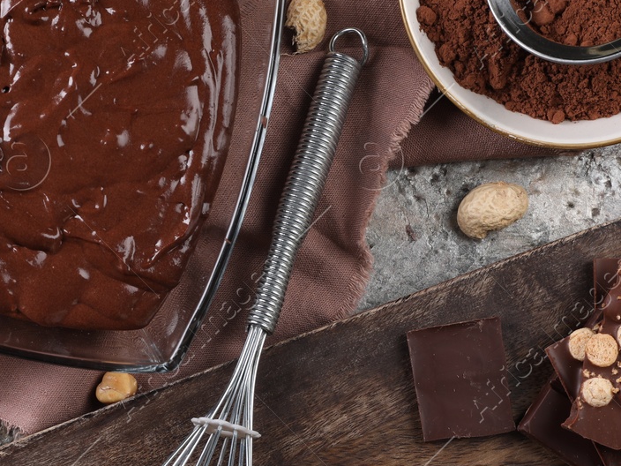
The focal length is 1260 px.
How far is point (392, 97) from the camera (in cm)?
48.7
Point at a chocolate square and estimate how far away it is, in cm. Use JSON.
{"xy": [462, 379], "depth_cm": 47.7}
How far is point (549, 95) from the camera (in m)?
0.460
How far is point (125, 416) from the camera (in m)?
0.478
